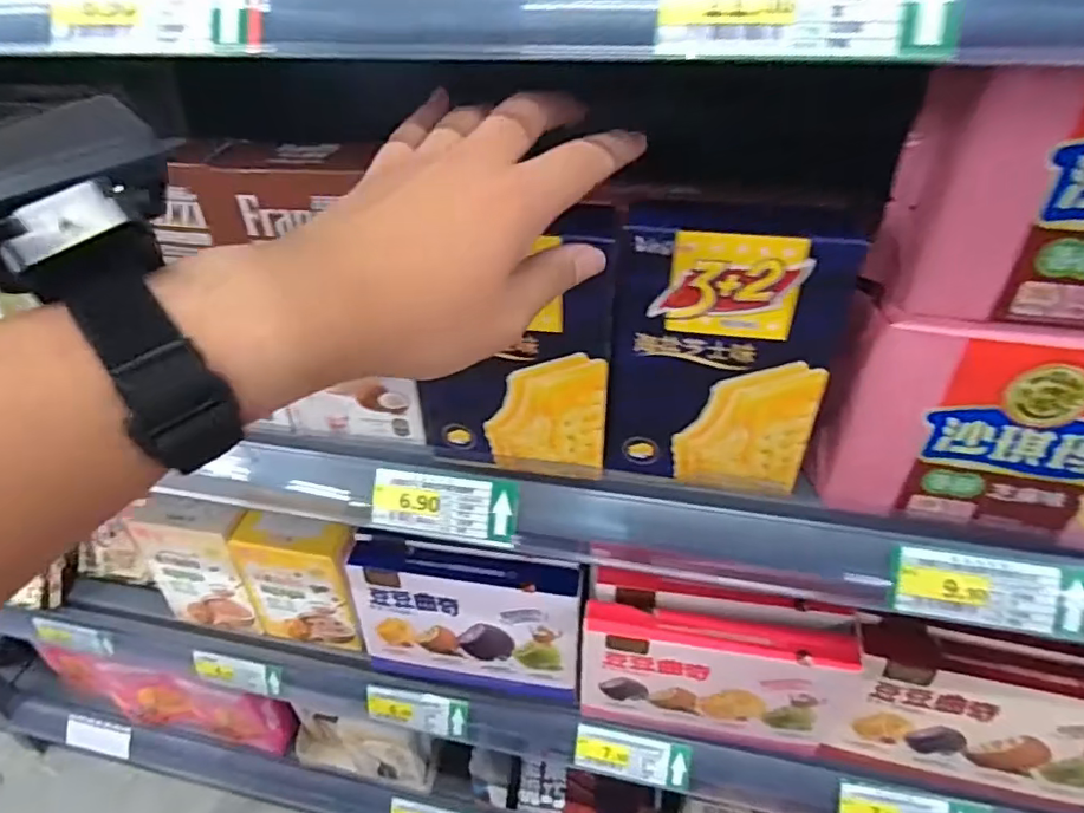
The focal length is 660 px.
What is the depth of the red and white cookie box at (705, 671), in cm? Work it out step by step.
Endpoints: (581, 639), (862, 687)
Physical span ~ 21.7 cm
Span in the image = sqrt((862 - 581)**2 + (687 - 639)**2) = 285 px
Depth = focal length * physical span / span in the image = 660 * 21.7 / 285 = 50.3 cm
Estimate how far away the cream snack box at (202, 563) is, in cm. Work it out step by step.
Endpoints: (194, 499), (194, 624)
Physical span ~ 11.5 cm
Span in the image = 624 - 499 = 125 px
Depth = focal length * physical span / span in the image = 660 * 11.5 / 125 = 60.7 cm
